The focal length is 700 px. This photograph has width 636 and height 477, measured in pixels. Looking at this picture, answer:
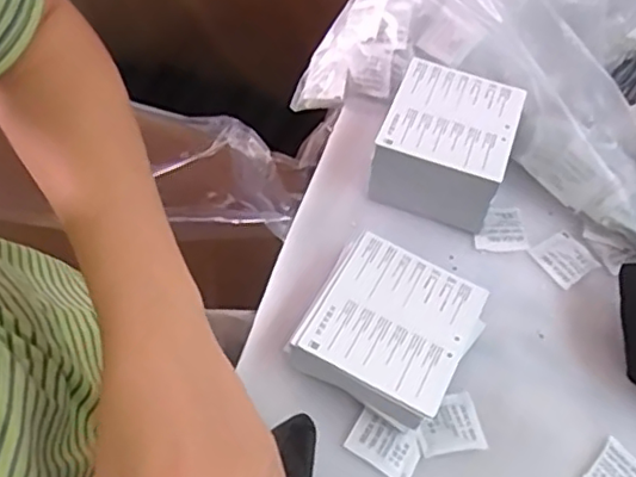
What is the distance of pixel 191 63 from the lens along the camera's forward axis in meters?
1.214

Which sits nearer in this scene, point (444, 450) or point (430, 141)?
point (444, 450)

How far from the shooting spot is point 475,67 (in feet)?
1.814

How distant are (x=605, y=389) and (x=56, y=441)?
1.123 feet

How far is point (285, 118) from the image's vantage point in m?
1.194

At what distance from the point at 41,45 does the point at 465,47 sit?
318 millimetres

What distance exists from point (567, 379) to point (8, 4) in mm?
401

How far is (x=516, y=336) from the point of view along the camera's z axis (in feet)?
1.579

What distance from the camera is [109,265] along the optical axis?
0.328 metres

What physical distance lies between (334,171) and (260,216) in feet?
0.758

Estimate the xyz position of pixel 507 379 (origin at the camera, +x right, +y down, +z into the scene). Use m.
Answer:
(0.125, 0.094, 0.464)

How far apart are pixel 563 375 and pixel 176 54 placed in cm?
94.2

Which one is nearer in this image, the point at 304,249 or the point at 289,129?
the point at 304,249

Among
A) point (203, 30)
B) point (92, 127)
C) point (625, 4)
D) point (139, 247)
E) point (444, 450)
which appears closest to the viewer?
point (139, 247)

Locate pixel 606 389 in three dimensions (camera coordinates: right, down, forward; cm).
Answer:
(19.1, 10.0, 46.5)

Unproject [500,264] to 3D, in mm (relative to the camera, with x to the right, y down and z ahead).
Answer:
(134, 19, 517)

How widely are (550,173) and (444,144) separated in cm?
10.2

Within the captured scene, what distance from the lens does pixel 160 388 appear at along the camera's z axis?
303mm

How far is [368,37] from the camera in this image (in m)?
0.579

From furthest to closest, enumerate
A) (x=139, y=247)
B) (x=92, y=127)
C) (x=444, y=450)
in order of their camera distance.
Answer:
(x=444, y=450)
(x=92, y=127)
(x=139, y=247)

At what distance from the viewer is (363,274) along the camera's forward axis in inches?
18.02

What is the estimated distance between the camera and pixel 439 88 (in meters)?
0.528

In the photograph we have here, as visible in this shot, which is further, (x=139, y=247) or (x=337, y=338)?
(x=337, y=338)
